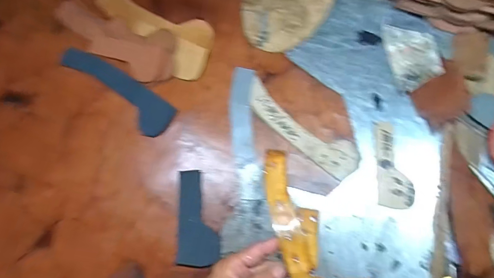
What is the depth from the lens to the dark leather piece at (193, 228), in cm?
45.7
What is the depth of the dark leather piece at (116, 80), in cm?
49.2
